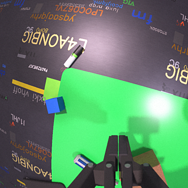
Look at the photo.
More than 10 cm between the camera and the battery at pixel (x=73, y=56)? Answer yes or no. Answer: yes
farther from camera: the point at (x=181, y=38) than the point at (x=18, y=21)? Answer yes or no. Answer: no
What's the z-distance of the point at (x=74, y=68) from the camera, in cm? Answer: Depth: 22.5 cm.
